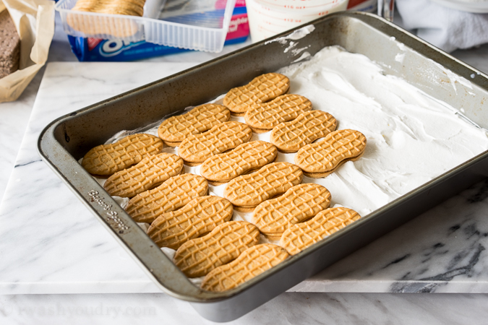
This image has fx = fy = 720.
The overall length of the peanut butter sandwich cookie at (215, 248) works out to 6.3 centimetres.
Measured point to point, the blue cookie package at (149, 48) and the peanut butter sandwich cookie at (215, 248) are 31.4 centimetres apart.
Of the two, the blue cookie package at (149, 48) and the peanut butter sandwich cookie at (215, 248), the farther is the blue cookie package.
